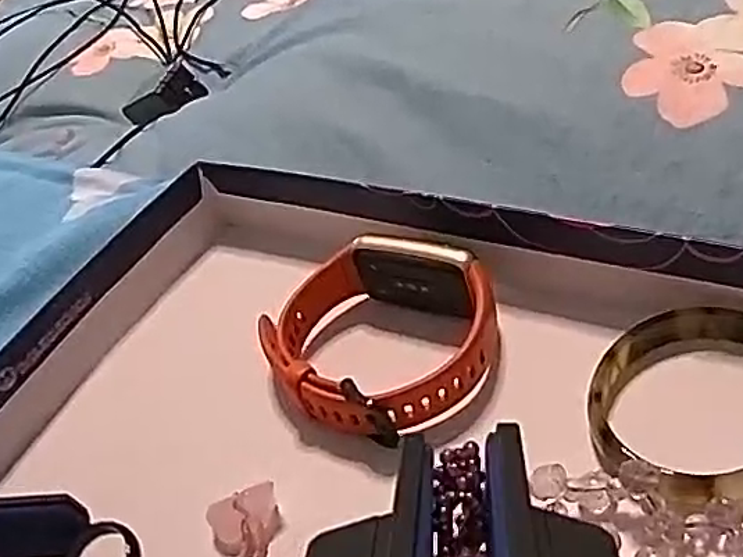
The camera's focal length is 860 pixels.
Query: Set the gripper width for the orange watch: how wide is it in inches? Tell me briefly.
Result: 2.7 inches wide.
